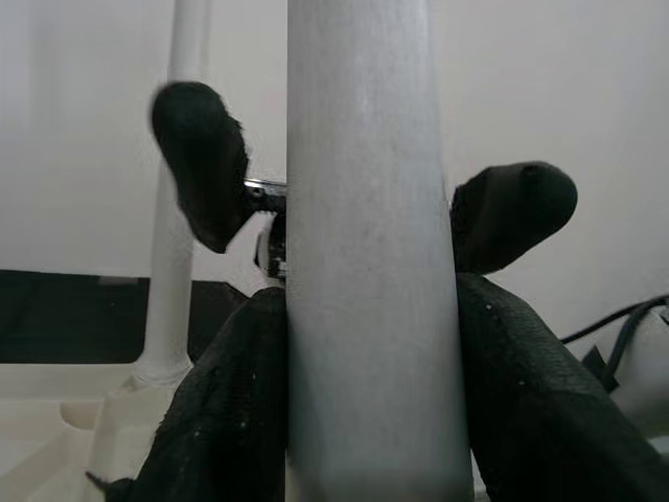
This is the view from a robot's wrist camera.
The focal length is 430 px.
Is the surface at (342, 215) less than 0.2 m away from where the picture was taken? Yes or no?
Yes
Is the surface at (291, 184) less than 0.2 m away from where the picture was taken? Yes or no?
Yes
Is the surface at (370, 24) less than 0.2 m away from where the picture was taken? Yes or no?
Yes
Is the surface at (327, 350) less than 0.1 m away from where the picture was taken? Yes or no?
Yes
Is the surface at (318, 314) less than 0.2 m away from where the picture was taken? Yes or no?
Yes
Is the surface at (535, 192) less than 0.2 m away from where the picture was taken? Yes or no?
Yes
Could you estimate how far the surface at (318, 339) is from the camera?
About 0.075 m.
